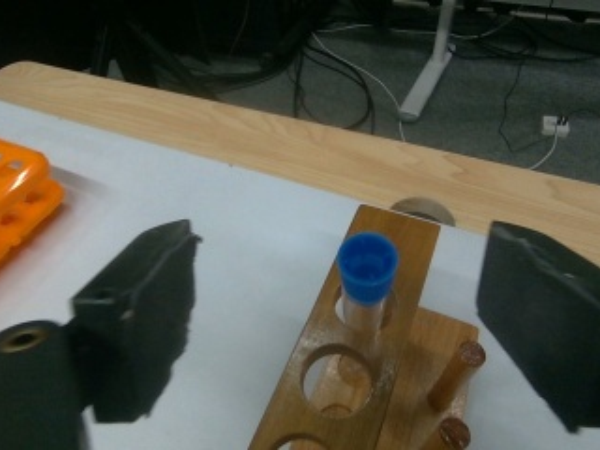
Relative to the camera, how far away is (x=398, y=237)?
0.542 ft

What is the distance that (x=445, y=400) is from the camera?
17.8cm

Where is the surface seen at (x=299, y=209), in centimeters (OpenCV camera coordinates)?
(-0.1, -1.1, 29.4)

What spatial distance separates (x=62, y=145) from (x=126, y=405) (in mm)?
365

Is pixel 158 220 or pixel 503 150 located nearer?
pixel 158 220

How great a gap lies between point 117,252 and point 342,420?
0.21 metres

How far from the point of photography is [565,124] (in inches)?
50.46

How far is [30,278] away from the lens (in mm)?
272

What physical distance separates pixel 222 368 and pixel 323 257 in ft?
0.30

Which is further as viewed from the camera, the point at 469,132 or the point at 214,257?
the point at 469,132

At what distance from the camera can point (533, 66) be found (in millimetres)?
1503

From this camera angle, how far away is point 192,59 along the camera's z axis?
4.835ft

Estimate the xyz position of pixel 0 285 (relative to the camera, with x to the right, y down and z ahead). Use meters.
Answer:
(-0.201, 0.041, 0.270)

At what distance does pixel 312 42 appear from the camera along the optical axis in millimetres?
1763

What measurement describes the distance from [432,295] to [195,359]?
0.465ft

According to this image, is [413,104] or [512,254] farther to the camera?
[413,104]

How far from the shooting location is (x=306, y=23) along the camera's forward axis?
1680 millimetres

